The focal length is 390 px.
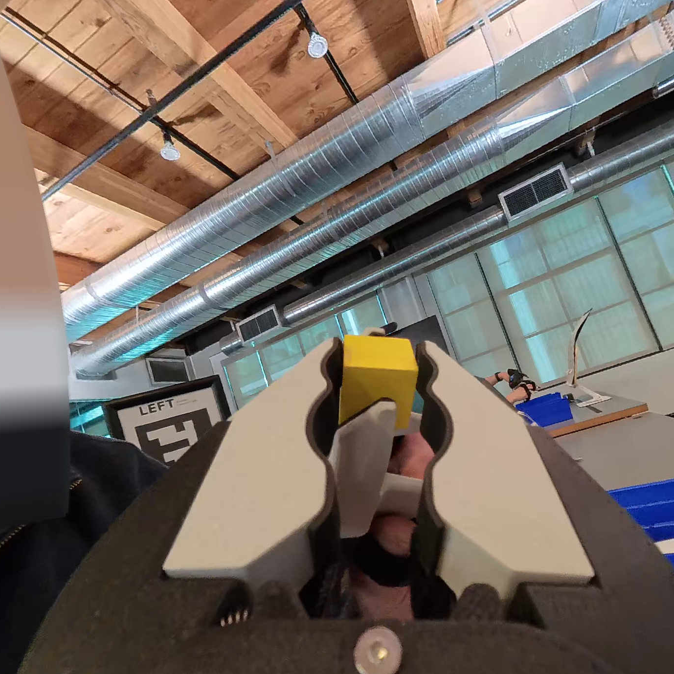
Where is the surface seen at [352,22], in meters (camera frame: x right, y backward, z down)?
(0.137, -2.789, -1.974)

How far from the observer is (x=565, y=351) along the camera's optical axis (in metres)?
4.673

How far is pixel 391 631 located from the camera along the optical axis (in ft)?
0.154

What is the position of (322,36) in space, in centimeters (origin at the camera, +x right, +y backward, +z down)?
(-5.6, -281.9, -189.8)

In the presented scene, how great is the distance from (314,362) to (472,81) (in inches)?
122.12

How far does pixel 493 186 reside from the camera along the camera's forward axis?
15.619 feet

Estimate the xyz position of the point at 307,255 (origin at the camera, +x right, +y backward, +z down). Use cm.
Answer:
(-24.1, -392.5, -73.4)

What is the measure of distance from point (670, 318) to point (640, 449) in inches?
174.08

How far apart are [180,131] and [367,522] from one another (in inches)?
143.10

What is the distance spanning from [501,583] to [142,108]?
352.3cm

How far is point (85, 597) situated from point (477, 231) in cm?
496.2

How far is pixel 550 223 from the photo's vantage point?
4.944 m

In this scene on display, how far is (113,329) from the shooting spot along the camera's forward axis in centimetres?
479.7

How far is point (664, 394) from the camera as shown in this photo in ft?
13.338

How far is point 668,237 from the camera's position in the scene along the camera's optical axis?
4354 millimetres

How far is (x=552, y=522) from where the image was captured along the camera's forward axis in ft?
0.208

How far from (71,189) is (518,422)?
3542 millimetres

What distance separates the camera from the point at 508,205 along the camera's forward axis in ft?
14.225

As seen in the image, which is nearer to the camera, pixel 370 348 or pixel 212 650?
pixel 212 650
